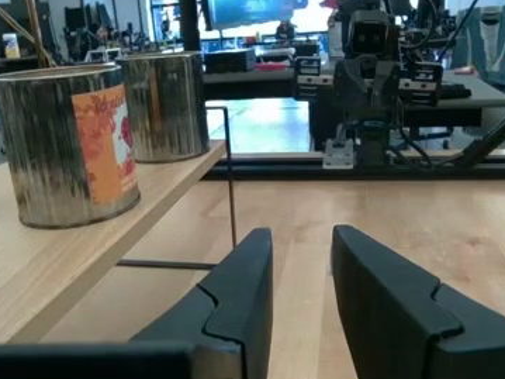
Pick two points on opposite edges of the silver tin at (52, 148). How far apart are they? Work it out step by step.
True size ≈ 7.2 cm
Edges: (7, 156), (132, 135)
Size in the image = √((132 - 7)² + (156 - 135)²) = 127 px
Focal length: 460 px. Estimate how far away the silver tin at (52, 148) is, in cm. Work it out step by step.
Distance from the camera = focal length × true size / size in the image = 460 × 7.2 / 127 = 26.1 cm
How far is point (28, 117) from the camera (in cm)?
24.9
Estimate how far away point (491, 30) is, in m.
3.634
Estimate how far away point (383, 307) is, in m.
0.073
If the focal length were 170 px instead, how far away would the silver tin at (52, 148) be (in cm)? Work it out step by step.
Distance from the camera = focal length × true size / size in the image = 170 × 7.2 / 127 = 9.6 cm
